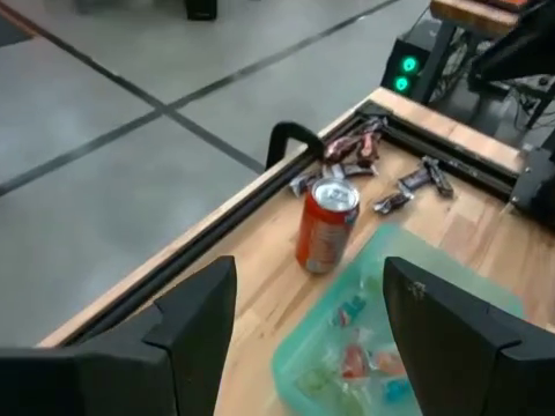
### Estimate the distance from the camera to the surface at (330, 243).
44.9 cm.

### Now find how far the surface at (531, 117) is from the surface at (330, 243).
258.7 cm.

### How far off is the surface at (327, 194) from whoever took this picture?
43.4 cm.

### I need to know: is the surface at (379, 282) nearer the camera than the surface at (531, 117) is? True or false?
True.

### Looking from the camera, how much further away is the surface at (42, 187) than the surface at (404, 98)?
82.0 cm.

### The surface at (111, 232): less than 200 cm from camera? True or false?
True.

